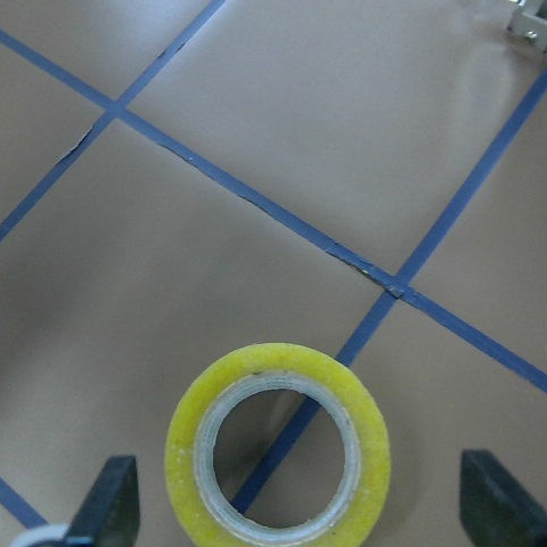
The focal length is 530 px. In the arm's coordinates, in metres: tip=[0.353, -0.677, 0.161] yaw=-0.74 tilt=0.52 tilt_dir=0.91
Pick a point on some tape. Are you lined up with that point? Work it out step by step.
Tape: at (262, 367)
Where the gripper would land: (295, 486)
Gap right in the image ≈ -0.014 m
Gap up in the image ≈ 0.056 m
Image right, in the arm's axes = (cos(yaw), sin(yaw)) = (cos(-0.74), sin(-0.74)) = (0.738, -0.674)
Image up, in the arm's axes = (-sin(yaw), cos(yaw)) = (0.674, 0.738)
Move = gap right × image right + gap up × image up = -0.014 × (0.738, -0.674) + 0.056 × (0.674, 0.738) = (0.027, 0.051) m
New position = tip + move = (0.353, -0.677) + (0.027, 0.051) = (0.380, -0.626) m
Length of the move = √(0.027² + 0.051²) = 0.058 m
Lined up (within 0.02 m)? 0.058 ≥ 0.02, so no
